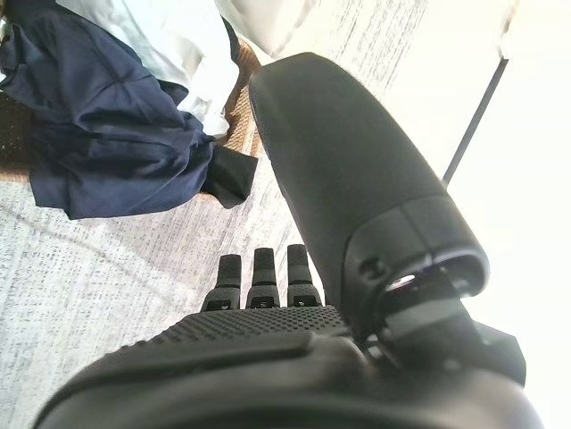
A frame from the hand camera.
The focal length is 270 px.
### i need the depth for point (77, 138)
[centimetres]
around 43.8 centimetres

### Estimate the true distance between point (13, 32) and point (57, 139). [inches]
around 6.0 inches

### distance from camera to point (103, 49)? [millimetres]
around 365 millimetres

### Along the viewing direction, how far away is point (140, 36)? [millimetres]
around 385 millimetres

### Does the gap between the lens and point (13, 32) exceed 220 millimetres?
yes

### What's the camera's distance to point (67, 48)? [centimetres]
around 35.0 centimetres

